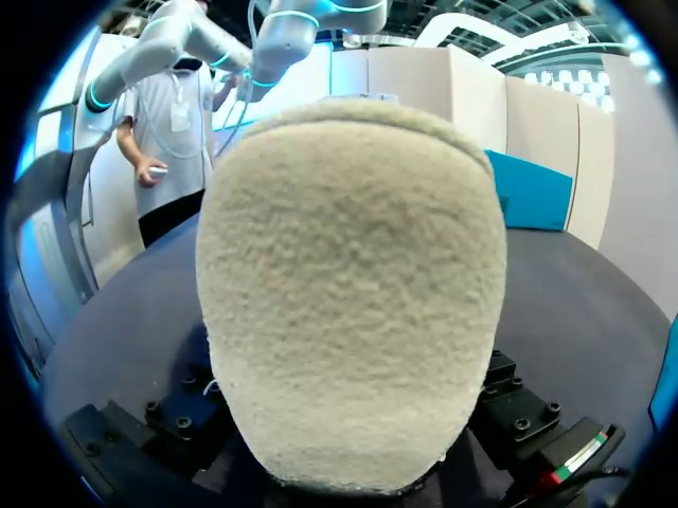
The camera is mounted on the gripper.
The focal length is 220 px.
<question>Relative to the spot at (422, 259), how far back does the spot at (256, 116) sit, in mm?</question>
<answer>1336</answer>
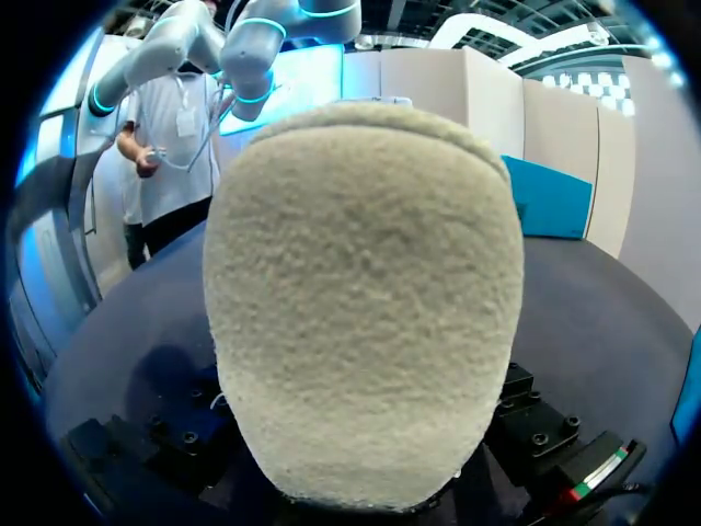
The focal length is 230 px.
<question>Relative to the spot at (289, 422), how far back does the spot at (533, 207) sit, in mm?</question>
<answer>289</answer>
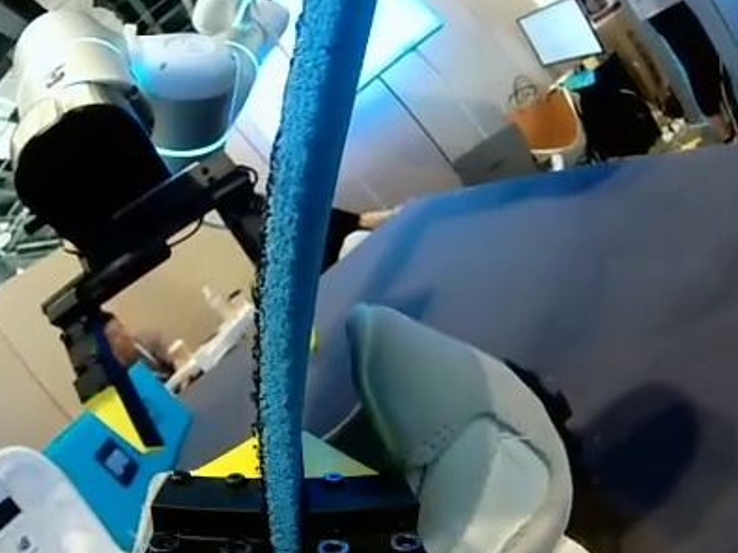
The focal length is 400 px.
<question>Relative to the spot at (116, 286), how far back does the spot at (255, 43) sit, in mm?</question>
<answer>350</answer>
